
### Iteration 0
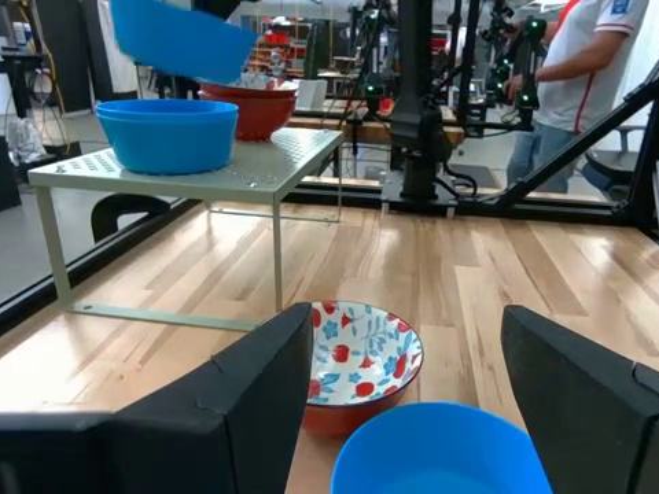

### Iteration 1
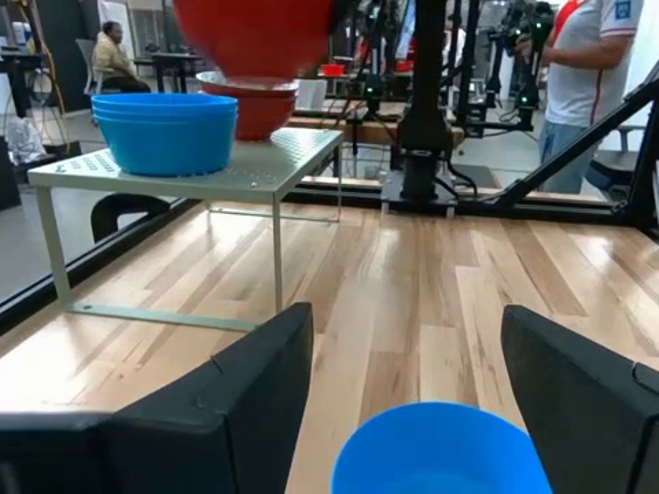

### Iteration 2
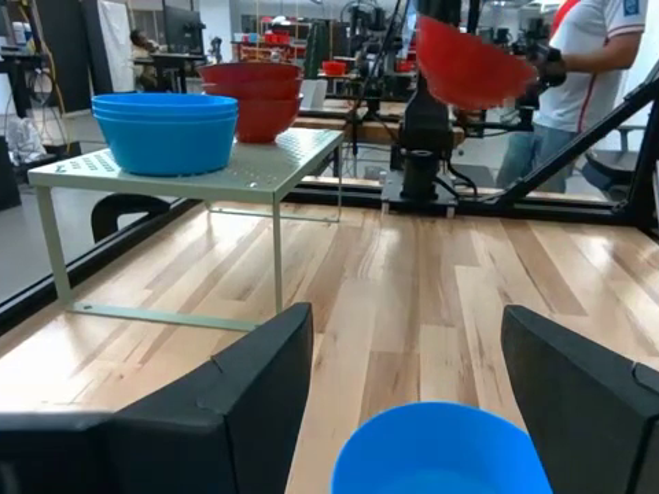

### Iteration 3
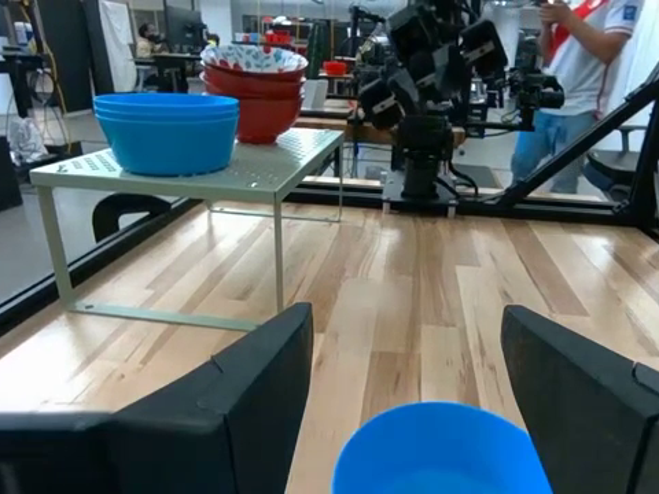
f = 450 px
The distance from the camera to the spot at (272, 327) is nine centimetres.
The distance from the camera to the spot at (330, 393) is thirty-four centimetres.
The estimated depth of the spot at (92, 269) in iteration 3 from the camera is fifty-four centimetres.
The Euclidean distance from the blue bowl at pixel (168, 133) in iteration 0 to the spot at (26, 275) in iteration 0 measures two hundred forty-one centimetres.
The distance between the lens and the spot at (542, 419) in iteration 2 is eight centimetres.
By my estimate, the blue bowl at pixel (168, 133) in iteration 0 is thirty-seven centimetres from the camera.
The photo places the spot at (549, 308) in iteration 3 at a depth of forty-six centimetres.
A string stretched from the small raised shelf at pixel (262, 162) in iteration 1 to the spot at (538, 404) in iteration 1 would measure forty centimetres.
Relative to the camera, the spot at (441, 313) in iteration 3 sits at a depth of forty-five centimetres.
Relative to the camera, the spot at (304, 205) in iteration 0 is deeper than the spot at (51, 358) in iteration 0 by thirty-nine centimetres.
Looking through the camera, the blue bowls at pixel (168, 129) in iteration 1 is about thirty-seven centimetres away.
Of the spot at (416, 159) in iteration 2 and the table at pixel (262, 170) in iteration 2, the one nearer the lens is the table at pixel (262, 170) in iteration 2.
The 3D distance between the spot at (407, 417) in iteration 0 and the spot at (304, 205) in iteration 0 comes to fifty-six centimetres.
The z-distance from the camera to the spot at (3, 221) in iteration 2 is three hundred seven centimetres.
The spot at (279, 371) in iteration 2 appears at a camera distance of eight centimetres.
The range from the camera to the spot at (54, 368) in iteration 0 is thirty-eight centimetres.
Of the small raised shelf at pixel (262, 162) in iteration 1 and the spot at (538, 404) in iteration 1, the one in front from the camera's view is the spot at (538, 404) in iteration 1.
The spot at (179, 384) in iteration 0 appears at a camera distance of seven centimetres.
